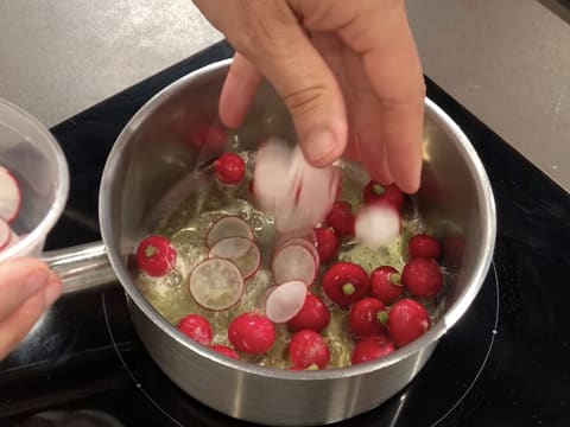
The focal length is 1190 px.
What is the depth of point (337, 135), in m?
0.52
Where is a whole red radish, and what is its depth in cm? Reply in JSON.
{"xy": [407, 322], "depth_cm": 60.9}
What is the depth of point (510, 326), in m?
0.63
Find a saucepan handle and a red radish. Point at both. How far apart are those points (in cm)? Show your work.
Saucepan handle: at (81, 267), depth ~ 57.6 cm
Red radish: at (216, 284), depth ~ 64.5 cm
Gap in the image plane ~ 6.3 cm
Depth gap = 64.5 - 57.6 = 6.9 cm
Total distance = sqrt(gap in the image plane**2 + depth gap**2) = sqrt(6.3**2 + 6.9**2) = 9.3 cm
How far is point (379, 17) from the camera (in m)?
0.52
